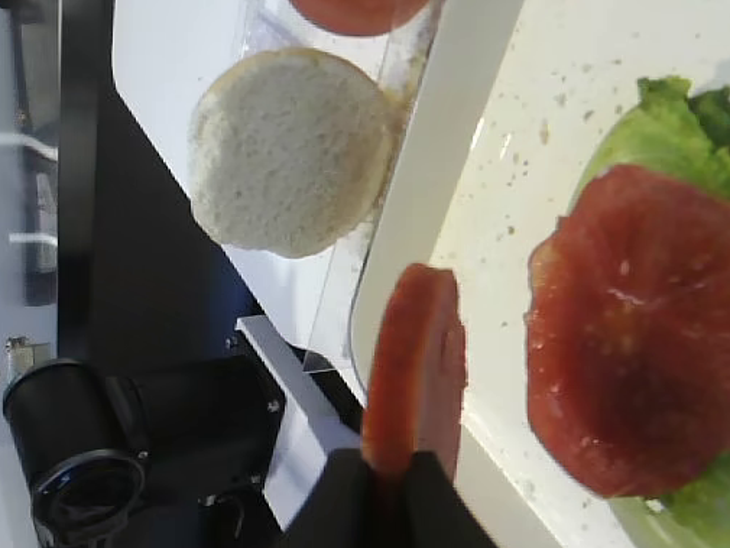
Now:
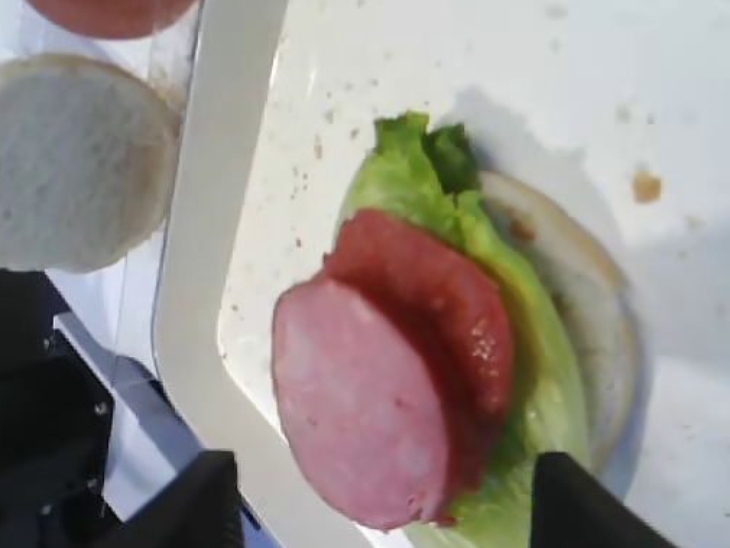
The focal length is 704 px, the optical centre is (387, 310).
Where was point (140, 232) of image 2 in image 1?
[348, 222]
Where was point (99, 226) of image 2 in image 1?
[313, 214]
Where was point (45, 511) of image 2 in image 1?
[209, 501]
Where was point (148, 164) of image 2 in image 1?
[364, 156]
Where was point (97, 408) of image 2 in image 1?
[270, 405]
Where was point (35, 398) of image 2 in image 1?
[216, 391]
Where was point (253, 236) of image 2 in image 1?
[460, 226]
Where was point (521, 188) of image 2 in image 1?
out of view
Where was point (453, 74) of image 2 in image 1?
[714, 43]
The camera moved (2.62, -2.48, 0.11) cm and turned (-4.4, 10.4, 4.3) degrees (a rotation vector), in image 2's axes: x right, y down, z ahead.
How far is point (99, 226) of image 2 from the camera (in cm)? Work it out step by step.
Same point in image 1: (313, 214)
Lens distortion: small
Corrected for the turn = (313, 214) rotated by (4.4, -10.4, -4.3) degrees = (168, 165)
Parallax in x = 168 - 99 = 69 px
Pixels from centre = 168 - 387 = -219 px
Depth = (focal length · move right - pixels from centre · move ahead) / parallax = (704 · 2.62 - (-219) · 0.11) / 69 = (1844.48 - (-24.09)) / 69 = 1868.57 / 69 = 27.1 cm
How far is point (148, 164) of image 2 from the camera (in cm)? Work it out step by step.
Same point in image 1: (364, 156)
Lens distortion: small
Corrected for the turn = (364, 156) rotated by (4.4, -10.4, -4.3) degrees = (218, 101)
Parallax in x = 218 - 148 = 70 px
Pixels from centre = 218 - 387 = -169 px
Depth = (focal length · move right - pixels from centre · move ahead) / parallax = (704 · 2.62 - (-169) · 0.11) / 70 = (1844.48 - (-18.59)) / 70 = 1863.07 / 70 = 26.6 cm
